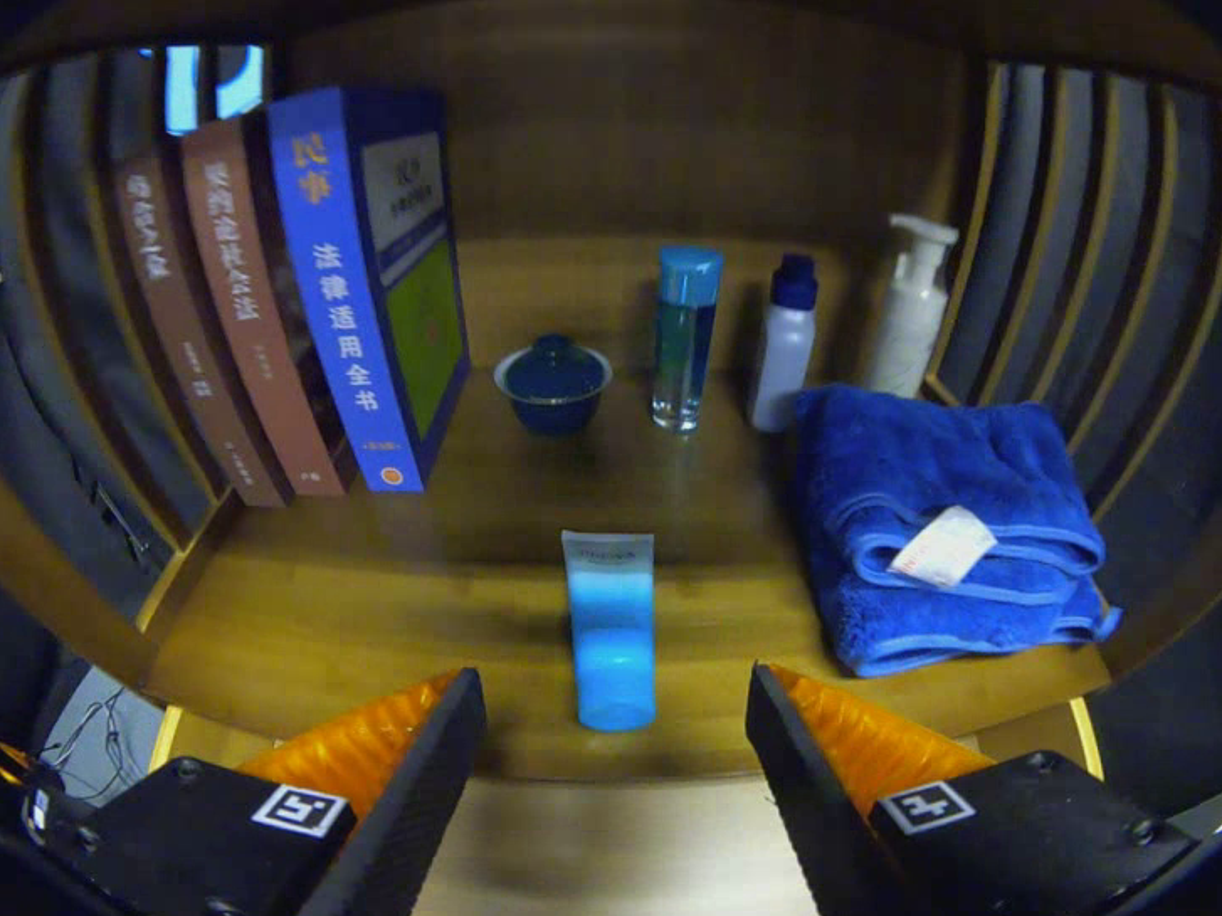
Along the camera axes (x right, y down, z forward), how far is the blue tube from the camera in each direction? Give signed values in cm. (-0.5, 8.0, 22.1)
What are the camera-frame x, y, z coordinates of the lidded blue cup, in cm? The axes are x right, y down, z forward. (-4.3, -5.6, 33.5)
